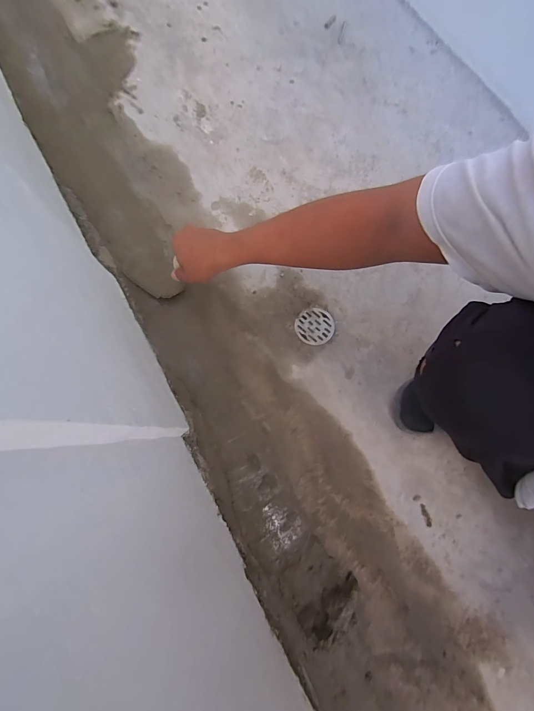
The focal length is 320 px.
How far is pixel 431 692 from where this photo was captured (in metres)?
0.468

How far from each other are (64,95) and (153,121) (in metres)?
0.206

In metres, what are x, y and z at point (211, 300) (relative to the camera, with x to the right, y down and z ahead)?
(-0.107, -0.105, 0.611)

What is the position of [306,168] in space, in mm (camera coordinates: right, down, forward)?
(85, -401, 682)

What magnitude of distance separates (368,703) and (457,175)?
682 millimetres

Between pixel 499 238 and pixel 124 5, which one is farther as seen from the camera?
pixel 124 5

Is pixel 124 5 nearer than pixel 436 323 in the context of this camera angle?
No

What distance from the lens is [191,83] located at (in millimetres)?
737

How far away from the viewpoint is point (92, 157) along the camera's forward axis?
0.680 metres

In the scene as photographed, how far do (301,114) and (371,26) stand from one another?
31.4 cm

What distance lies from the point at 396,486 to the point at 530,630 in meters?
0.288

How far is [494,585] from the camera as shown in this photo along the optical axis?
504mm

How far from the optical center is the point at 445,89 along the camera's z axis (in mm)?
734

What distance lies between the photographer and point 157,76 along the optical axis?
746mm

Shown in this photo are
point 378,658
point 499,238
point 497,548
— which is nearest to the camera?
point 499,238

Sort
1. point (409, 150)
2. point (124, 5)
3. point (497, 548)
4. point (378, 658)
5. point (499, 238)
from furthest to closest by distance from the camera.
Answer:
point (124, 5) > point (409, 150) > point (497, 548) > point (378, 658) > point (499, 238)

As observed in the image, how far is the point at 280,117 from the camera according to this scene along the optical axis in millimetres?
715

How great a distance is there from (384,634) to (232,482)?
316mm

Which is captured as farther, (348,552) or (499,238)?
(348,552)

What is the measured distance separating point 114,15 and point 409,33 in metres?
0.715

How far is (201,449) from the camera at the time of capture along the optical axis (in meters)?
0.541

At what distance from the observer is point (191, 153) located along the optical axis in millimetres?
691

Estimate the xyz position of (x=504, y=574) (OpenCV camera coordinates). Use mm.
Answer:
(379, 350, 508)
